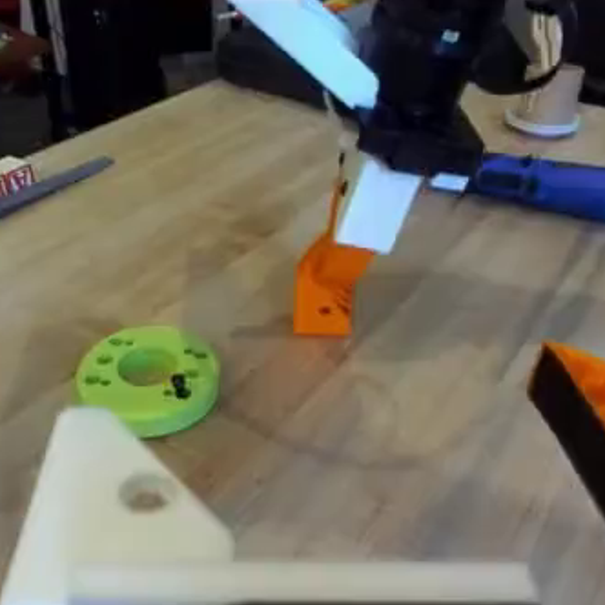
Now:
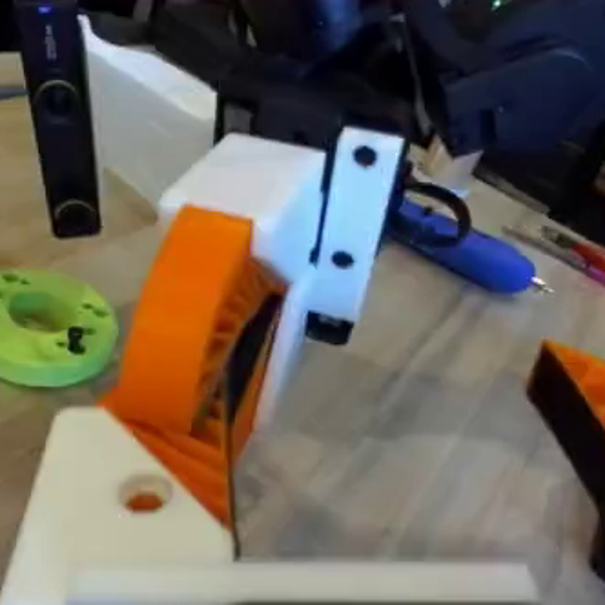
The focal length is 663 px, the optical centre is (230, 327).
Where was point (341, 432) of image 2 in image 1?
[464, 418]
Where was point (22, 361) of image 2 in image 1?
[136, 416]
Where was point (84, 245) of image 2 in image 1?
[182, 290]
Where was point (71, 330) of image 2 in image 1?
[174, 378]
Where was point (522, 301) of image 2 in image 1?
out of view
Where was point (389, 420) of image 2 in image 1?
[516, 393]
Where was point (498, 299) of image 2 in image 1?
out of view
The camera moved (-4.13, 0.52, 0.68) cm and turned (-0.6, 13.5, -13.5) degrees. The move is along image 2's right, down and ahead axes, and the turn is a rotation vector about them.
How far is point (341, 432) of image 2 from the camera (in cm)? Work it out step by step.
In image 1: (464, 418)
Lens distortion: small
Without the rotation = (464, 418) rotated by (0.6, -13.5, 13.5) degrees = (275, 438)
Parallax in x = 275 - 341 = -66 px
Pixels from centre = 275 - 230 = 45 px
Depth = (focal length × move right - pixels from centre × move ahead) / parallax = (663 × (-4.13) - 45 × 0.68) / (-66) = (-2738.19 - 30.6) / (-66) = -2768.79 / (-66) = 42.0 cm
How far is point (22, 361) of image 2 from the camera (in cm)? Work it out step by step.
In image 1: (136, 416)
Lens distortion: small
Without the rotation = (136, 416) rotated by (0.6, -13.5, 13.5) degrees = (-50, 370)
Parallax in x = -50 - 22 = -72 px
Pixels from centre = -50 - 230 = -280 px
Depth = (focal length × move right - pixels from centre × move ahead) / parallax = (663 × (-4.13) - (-280) × 0.68) / (-72) = (-2738.19 - (-190.4)) / (-72) = -2547.79 / (-72) = 35.4 cm
